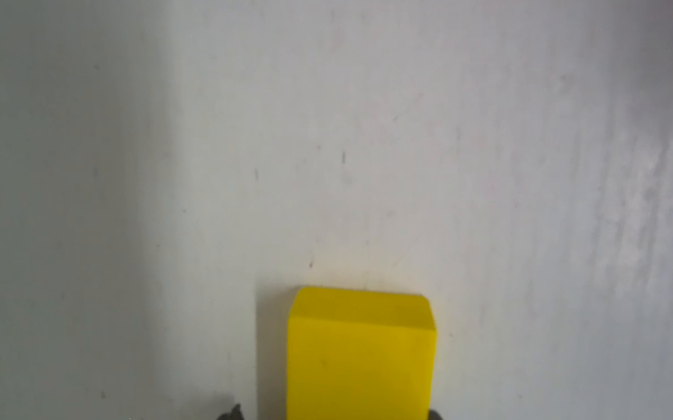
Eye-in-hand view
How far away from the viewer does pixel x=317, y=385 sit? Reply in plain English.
The depth of pixel x=317, y=385 is 79 millimetres.
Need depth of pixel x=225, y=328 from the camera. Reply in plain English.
Looking through the camera, pixel x=225, y=328 is about 93 millimetres away.
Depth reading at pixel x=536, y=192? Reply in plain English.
The picture puts pixel x=536, y=192 at a depth of 78 millimetres.
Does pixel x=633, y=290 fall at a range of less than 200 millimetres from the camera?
Yep.
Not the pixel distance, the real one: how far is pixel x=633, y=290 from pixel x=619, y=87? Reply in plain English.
A straight line from pixel x=633, y=290 to pixel x=619, y=87 would be 40 millimetres long.
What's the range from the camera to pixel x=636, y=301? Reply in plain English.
The depth of pixel x=636, y=301 is 81 millimetres.
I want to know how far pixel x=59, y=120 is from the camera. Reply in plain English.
Measured from the camera, pixel x=59, y=120 is 85 millimetres away.
